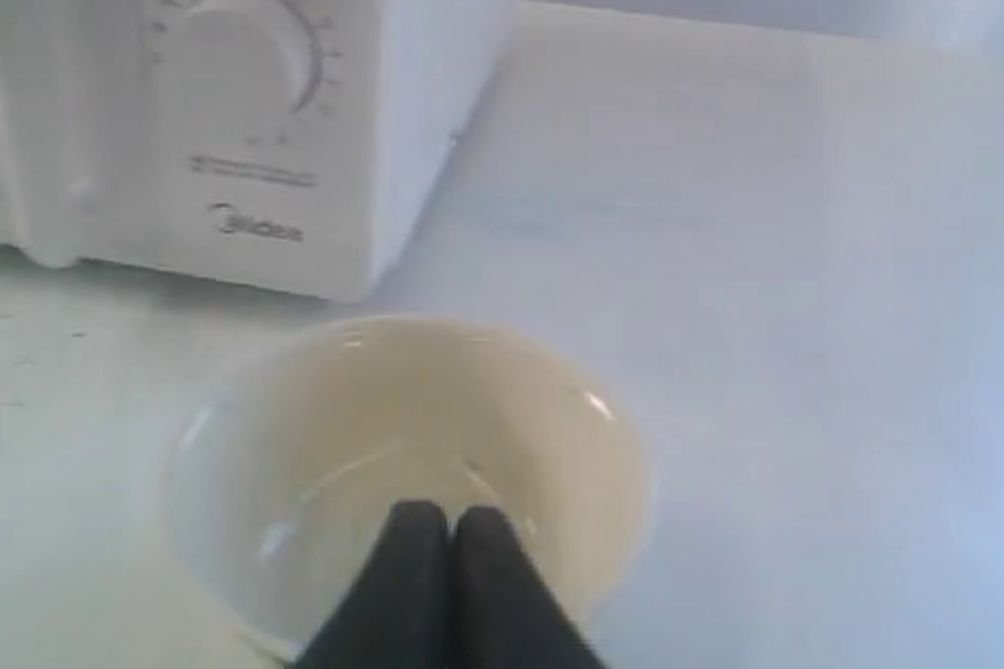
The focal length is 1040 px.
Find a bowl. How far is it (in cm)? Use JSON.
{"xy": [392, 413], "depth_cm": 33.9}
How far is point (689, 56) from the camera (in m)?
0.648
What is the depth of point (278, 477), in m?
0.321
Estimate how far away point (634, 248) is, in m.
0.465
